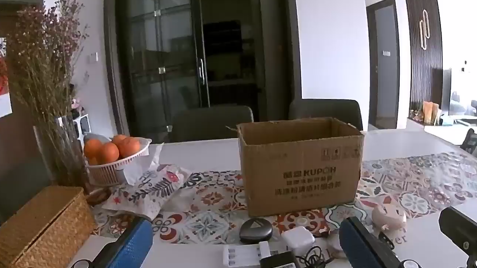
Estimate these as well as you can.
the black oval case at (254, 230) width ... 5.6 centimetres
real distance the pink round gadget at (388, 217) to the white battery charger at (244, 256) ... 25.6 centimetres
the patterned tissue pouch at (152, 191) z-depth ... 45.2 centimetres
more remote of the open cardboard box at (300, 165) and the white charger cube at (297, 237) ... the open cardboard box
